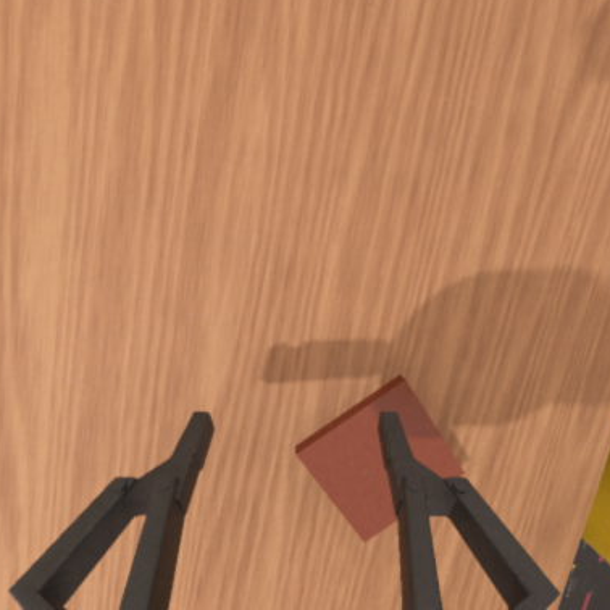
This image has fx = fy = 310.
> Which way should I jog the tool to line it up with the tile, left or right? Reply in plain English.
To bring the tool in line with the tile, nudge it right.
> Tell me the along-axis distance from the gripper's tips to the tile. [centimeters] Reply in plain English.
The fingertips would draw level with the tile after a forward move of 1.5 centimeters.
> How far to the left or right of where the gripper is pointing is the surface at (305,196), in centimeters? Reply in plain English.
The lateral offset of the surface at (305,196) from the gripper fingertips is 0.3 centimeters right.
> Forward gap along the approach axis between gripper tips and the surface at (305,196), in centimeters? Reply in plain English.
The approach depth from the fingertips to the surface at (305,196) is about 7.7 centimeters.
